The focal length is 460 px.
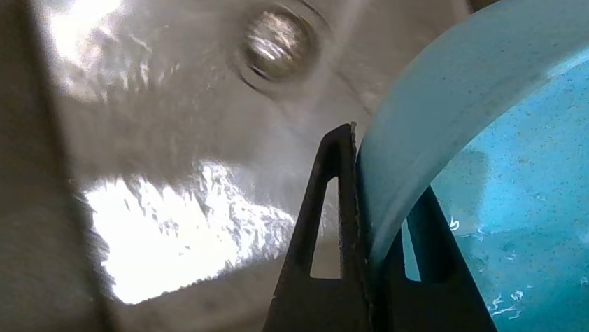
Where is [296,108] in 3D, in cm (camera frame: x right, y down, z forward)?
(0.3, -6.2, 49.9)

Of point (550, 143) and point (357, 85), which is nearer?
point (550, 143)

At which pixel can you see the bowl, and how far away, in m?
[566,198], 0.156 m

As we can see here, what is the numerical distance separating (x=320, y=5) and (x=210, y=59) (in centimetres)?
13.6

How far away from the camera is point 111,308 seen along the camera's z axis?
0.442 meters

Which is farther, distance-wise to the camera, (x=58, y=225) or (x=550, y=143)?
(x=58, y=225)

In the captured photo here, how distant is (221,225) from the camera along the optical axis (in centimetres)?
47.7

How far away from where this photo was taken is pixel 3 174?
31.9 centimetres

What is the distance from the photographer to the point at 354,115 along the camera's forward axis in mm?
512

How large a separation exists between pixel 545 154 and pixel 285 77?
37.2 centimetres

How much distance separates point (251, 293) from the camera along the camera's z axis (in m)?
0.476

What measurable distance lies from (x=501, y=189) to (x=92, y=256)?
0.402 meters

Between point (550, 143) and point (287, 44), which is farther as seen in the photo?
point (287, 44)

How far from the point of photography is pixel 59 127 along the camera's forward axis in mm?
450

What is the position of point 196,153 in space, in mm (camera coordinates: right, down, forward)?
(-101, -14, 476)

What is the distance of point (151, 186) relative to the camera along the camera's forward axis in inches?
18.32

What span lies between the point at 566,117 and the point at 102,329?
41.6 cm

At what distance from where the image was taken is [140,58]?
0.470 metres
